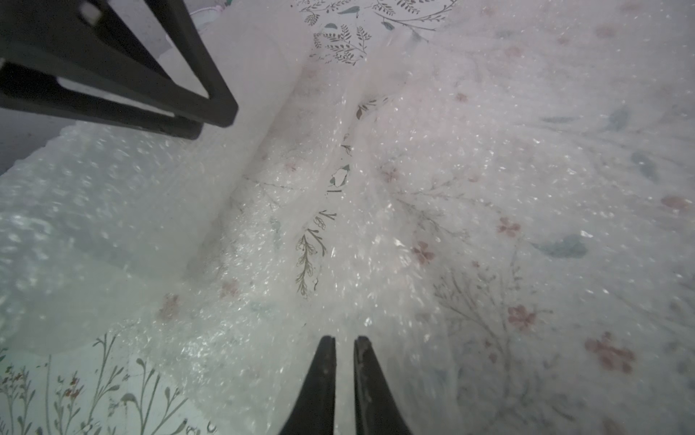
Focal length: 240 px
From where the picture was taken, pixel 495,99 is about 0.205 metres away.
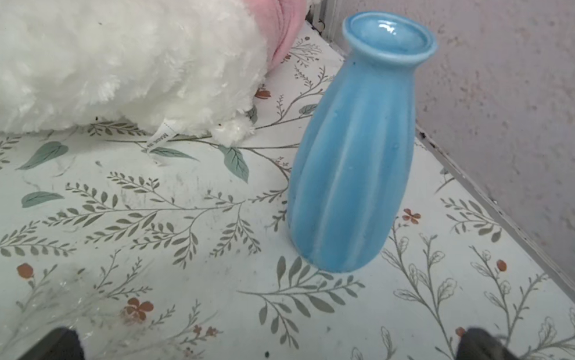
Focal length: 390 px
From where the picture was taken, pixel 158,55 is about 0.196 metres away.
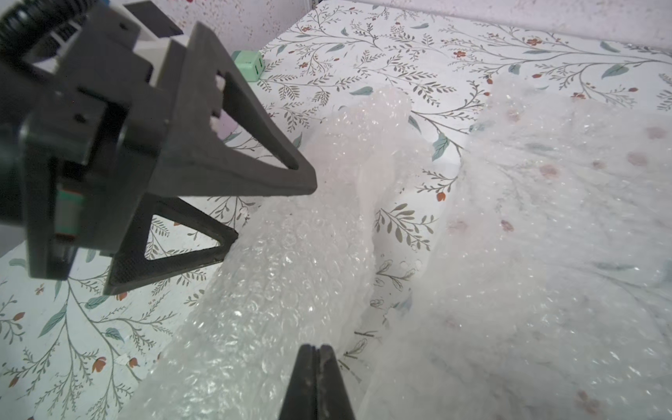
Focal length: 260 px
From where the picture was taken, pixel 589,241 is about 0.228 metres away.
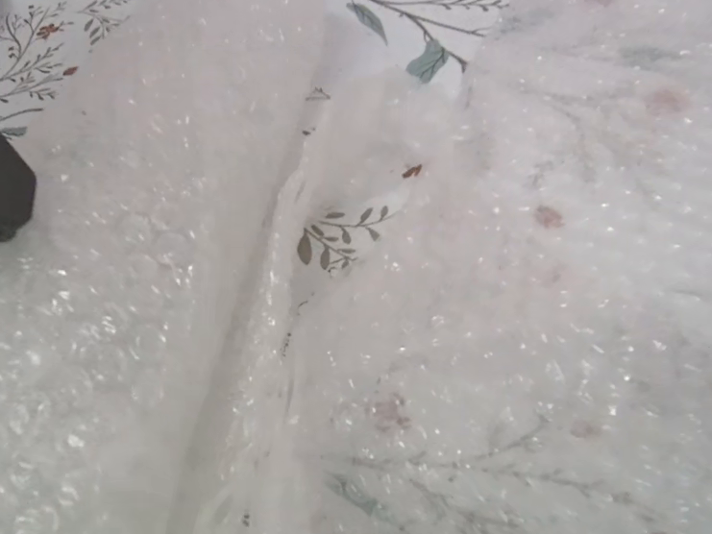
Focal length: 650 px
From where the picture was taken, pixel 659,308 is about 0.230 metres away.
